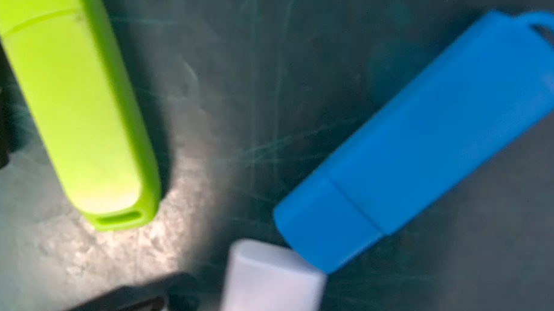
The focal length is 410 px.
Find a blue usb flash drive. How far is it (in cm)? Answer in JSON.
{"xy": [493, 84], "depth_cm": 6.4}
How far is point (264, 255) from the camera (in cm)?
8.6
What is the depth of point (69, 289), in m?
0.11
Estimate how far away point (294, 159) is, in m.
0.08
